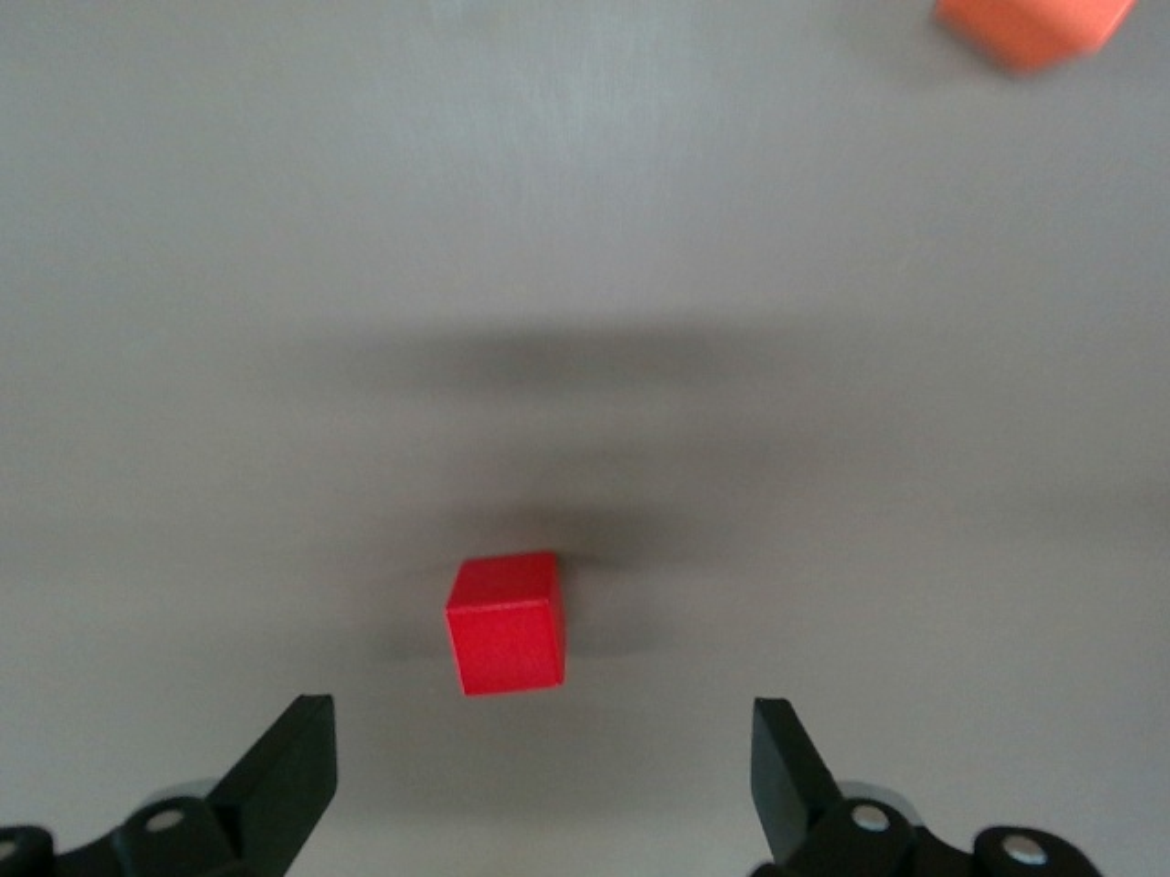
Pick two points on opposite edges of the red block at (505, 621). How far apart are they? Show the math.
Actual size ≈ 6.4 cm
Edge pixels: (499, 558), (512, 691)
Size in pixels = sqrt((512 - 499)^2 + (691 - 558)^2) = 134 px
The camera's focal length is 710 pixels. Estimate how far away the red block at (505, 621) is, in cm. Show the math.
Distance from the camera = focal length * actual size / size in pixels = 710 * 6.4 / 134 = 33.9 cm
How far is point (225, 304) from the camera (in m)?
0.33
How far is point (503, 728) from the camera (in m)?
0.41
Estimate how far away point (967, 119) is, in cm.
30.1
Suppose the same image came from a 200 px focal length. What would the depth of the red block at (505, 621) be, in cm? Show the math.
Distance from the camera = focal length * actual size / size in pixels = 200 * 6.4 / 134 = 9.6 cm
